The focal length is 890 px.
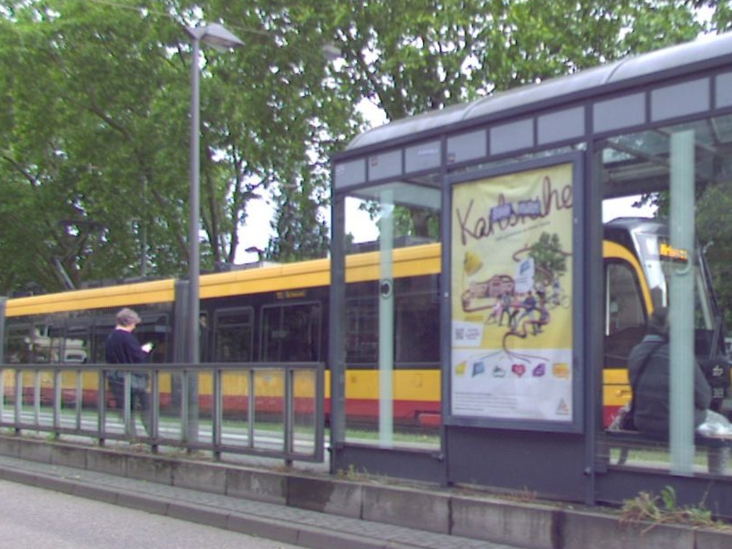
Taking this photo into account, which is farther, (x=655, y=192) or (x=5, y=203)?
(x=5, y=203)

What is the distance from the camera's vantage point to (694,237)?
17.1ft

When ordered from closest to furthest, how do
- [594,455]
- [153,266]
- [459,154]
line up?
[594,455] → [459,154] → [153,266]

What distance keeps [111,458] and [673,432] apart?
695cm

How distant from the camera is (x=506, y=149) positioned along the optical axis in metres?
6.45

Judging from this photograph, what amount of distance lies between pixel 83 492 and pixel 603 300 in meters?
6.34

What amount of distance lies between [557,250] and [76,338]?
89.6 feet

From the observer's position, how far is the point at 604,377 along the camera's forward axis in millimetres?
5677

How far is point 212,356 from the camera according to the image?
20255 millimetres

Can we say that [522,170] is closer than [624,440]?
No

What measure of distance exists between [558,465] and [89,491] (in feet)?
19.0

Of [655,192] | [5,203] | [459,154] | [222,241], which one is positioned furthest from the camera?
[5,203]

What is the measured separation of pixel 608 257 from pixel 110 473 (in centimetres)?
657

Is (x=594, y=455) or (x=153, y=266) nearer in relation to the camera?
(x=594, y=455)

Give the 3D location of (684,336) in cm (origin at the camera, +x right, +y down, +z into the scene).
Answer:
(194, 36, 519)

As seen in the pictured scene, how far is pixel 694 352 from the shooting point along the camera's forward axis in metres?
5.13

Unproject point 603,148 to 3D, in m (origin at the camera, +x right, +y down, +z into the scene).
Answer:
(1.58, -0.81, 5.76)

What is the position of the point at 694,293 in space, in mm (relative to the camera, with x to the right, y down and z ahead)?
(1992, 102, 5172)

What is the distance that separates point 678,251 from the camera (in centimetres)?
527

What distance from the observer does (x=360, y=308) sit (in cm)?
1659

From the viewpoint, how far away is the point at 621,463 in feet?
18.8

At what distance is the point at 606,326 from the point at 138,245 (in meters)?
45.9

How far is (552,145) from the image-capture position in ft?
19.8
